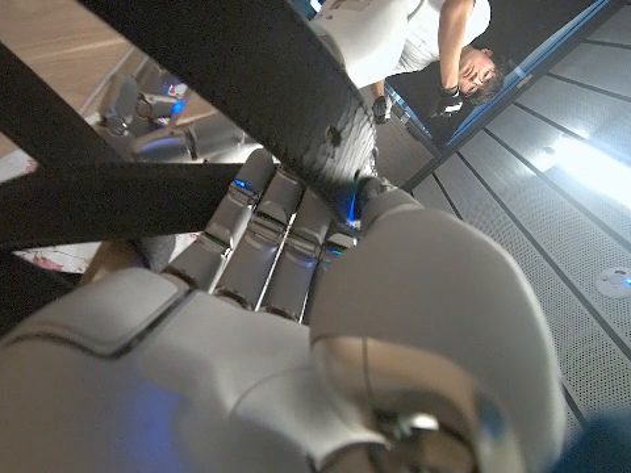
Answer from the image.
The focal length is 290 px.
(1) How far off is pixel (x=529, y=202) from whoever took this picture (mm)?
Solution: 1536 millimeters, roughly.
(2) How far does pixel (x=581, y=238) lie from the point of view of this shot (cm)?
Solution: Estimated at 127.5 centimeters.
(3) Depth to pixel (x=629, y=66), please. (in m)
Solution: Somewhere near 1.625 meters.
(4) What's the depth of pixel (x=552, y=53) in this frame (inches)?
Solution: 76.8 inches or so.
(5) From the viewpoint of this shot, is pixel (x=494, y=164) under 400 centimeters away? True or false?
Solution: true
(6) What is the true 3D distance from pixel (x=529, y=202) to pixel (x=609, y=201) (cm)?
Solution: About 28.1 centimeters, straight-line.
